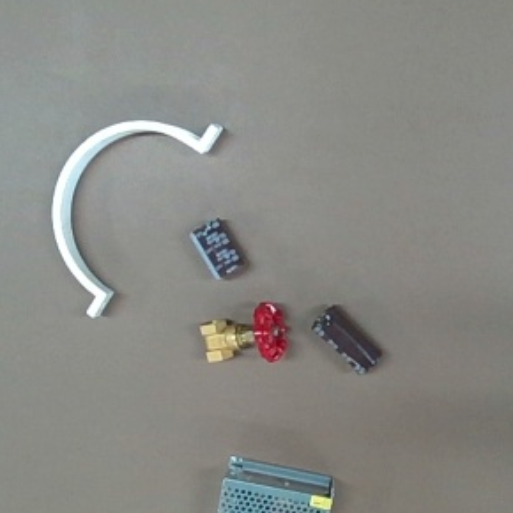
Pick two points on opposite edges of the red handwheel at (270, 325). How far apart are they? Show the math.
True size ≈ 5.0 cm
Opposite edges: (270, 303), (270, 361)
Size in pixels = 361 - 303 = 58 px
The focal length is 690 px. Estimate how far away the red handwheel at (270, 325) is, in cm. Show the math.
Depth = focal length * true size / size in pixels = 690 * 5.0 / 58 = 59.5 cm
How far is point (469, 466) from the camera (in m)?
0.637
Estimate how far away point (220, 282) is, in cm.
61.4
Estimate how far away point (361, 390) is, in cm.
62.8
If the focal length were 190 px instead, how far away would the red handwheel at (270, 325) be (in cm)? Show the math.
Depth = focal length * true size / size in pixels = 190 * 5.0 / 58 = 16.4 cm
